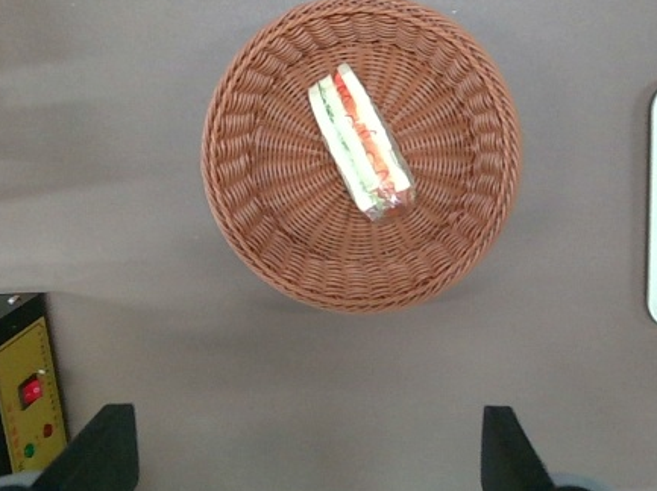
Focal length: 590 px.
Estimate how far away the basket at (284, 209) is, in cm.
54.0
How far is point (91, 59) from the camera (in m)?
0.575
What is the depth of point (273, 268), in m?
0.571
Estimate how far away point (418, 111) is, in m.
0.567
